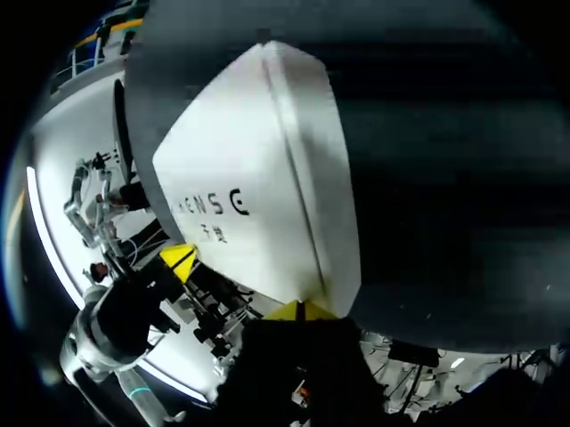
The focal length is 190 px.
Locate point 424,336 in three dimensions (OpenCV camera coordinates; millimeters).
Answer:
(111, 95, 115)

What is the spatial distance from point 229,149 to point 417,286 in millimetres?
131

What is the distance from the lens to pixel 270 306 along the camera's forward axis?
248.1cm

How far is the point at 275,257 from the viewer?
98mm

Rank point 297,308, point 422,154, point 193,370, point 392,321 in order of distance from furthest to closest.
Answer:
point 193,370, point 392,321, point 297,308, point 422,154

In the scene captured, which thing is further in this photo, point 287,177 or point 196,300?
point 196,300

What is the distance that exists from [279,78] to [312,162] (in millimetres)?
32

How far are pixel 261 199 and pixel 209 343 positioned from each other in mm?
4290

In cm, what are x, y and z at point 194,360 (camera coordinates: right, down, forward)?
(-204.4, 263.0, 256.6)

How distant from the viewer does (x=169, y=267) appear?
0.17 m

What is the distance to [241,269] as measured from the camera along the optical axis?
135mm

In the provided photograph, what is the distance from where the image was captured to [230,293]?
254.8cm

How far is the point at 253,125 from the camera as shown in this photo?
0.06 metres

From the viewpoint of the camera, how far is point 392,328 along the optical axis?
0.13 meters

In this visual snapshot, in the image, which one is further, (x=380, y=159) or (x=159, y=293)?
(x=159, y=293)

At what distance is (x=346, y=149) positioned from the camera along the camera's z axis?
8.1 centimetres

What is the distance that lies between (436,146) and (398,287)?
91 millimetres

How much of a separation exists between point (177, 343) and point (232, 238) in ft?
12.51

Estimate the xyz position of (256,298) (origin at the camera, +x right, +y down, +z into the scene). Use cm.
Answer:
(-61.7, 106.4, 262.8)

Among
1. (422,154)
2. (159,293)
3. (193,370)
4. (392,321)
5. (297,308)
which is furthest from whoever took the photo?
(193,370)

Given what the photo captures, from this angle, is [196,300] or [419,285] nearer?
[419,285]

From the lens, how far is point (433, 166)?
63 mm

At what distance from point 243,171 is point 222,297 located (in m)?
2.81
